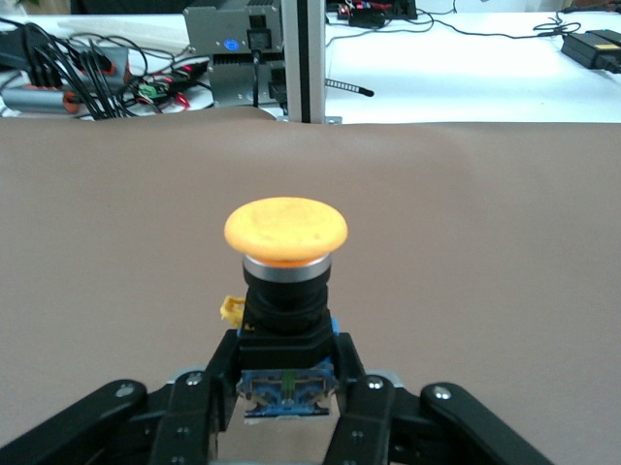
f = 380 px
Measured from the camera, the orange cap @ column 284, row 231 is 4.7 inches away.
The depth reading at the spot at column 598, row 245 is 11.1 inches.
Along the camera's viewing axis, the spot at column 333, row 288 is 10.1 inches out.
